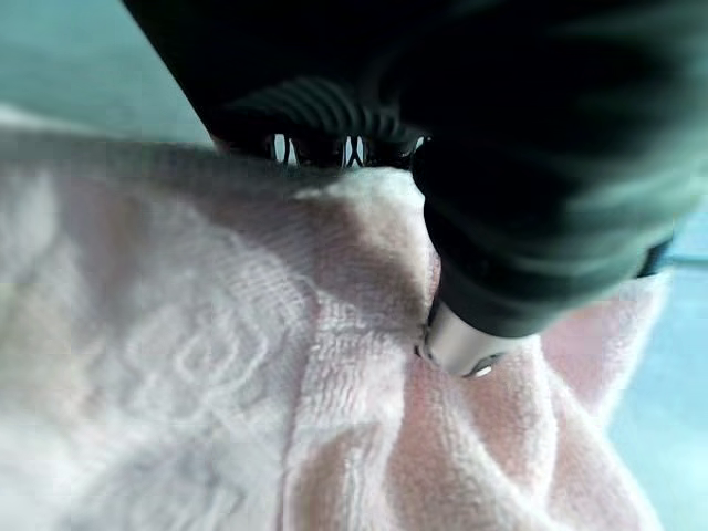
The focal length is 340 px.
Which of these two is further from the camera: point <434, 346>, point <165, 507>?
Point <165, 507>

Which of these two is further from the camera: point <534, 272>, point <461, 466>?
Point <461, 466>

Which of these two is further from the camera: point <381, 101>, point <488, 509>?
Point <488, 509>

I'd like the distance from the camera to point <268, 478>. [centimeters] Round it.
13 centimeters

